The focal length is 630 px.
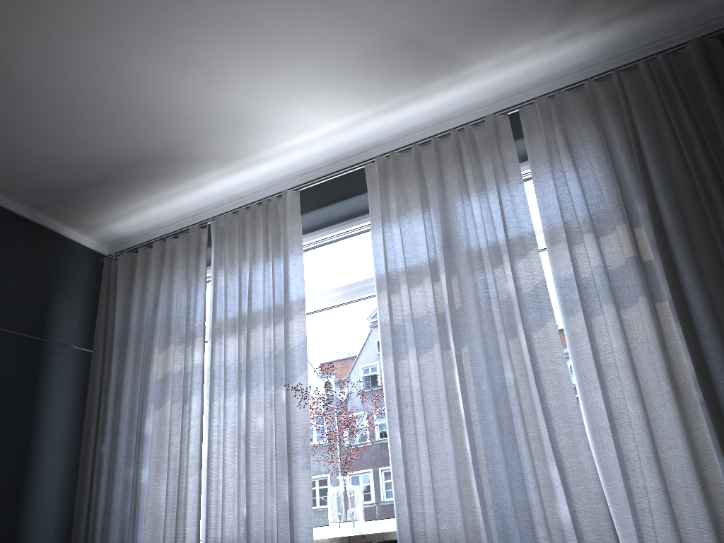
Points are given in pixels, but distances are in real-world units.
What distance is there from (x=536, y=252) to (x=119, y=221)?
2890 mm

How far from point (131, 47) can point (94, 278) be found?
2.08 meters

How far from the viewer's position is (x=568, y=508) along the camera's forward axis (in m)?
2.42

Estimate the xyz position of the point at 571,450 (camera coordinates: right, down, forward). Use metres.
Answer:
(0.83, 0.67, 2.49)

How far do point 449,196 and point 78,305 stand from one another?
2.71 m

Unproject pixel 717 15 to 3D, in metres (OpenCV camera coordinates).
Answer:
(1.73, -1.30, 3.05)

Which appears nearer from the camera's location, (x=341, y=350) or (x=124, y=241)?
(x=341, y=350)

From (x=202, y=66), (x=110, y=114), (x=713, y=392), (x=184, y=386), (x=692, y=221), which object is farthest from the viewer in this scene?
(x=184, y=386)

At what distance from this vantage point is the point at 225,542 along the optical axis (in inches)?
122

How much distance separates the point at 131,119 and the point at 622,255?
2.60 meters

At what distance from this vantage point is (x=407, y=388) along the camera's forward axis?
294 centimetres

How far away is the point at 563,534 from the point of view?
241cm

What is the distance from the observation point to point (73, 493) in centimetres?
393

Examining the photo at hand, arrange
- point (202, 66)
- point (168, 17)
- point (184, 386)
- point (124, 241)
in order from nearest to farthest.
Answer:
point (168, 17)
point (202, 66)
point (184, 386)
point (124, 241)

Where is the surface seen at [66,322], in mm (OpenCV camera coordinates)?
(-1982, 272, 4200)

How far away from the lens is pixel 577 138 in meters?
2.97

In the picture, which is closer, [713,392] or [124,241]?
[713,392]

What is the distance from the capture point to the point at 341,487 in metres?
3.13

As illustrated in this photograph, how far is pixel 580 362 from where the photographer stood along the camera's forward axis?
8.66 ft

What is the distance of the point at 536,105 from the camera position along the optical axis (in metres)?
3.15

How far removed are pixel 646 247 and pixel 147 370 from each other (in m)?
2.86

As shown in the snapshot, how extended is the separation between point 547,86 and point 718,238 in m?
1.29
